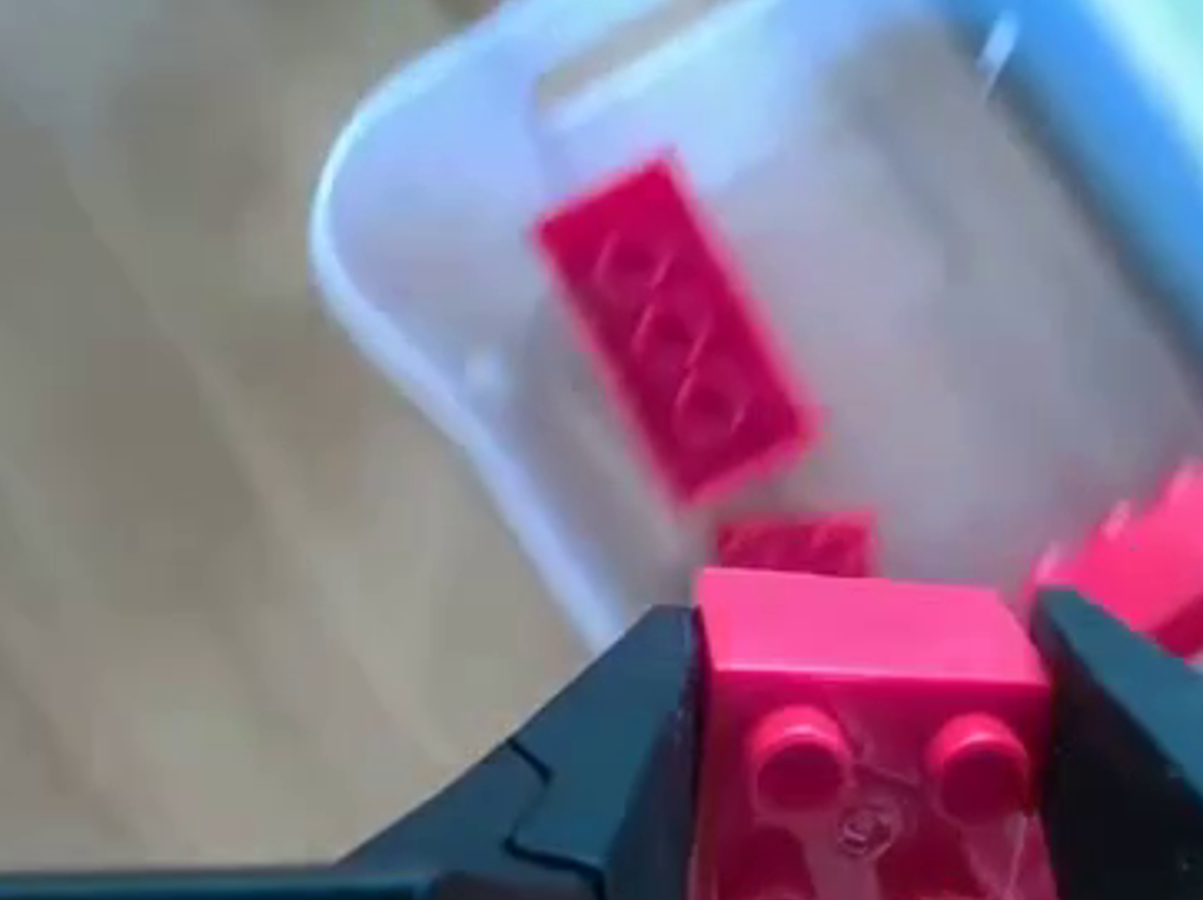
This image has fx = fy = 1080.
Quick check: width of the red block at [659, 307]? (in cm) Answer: Probably around 3.1 centimeters.
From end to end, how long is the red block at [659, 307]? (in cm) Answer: Somewhere around 6.3 centimeters.
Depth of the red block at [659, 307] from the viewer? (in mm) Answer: About 206 millimeters from the camera.
